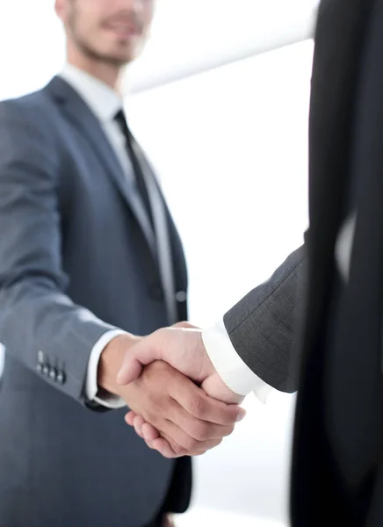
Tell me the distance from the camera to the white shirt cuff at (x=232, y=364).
90.2cm

